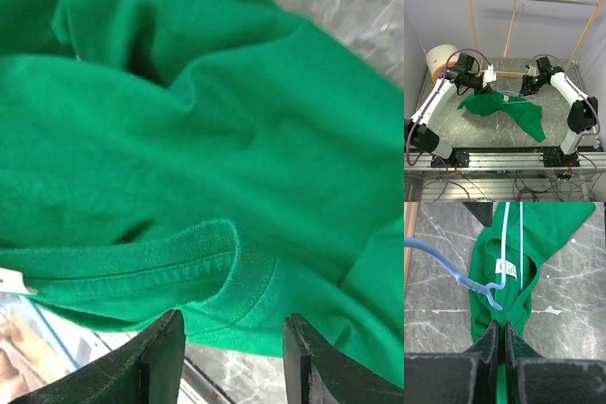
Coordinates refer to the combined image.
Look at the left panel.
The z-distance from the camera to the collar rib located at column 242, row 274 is 17.7 cm.
